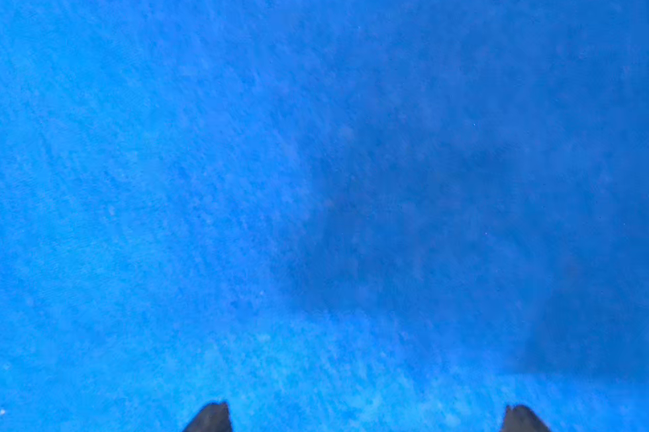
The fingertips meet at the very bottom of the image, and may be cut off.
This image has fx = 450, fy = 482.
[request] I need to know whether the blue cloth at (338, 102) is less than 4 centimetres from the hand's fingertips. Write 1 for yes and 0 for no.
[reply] 0
